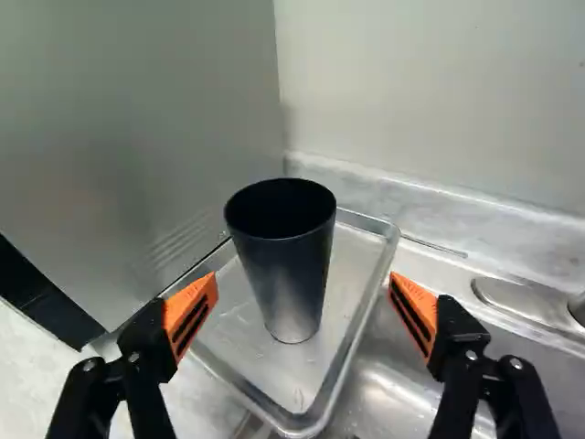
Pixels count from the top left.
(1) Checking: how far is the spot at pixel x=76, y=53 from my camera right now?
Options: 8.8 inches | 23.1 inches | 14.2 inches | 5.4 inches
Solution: 5.4 inches
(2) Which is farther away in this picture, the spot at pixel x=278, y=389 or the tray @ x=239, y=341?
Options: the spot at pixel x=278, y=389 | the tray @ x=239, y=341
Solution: the tray @ x=239, y=341
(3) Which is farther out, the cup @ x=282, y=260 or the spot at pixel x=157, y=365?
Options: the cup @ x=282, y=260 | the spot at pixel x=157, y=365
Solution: the cup @ x=282, y=260
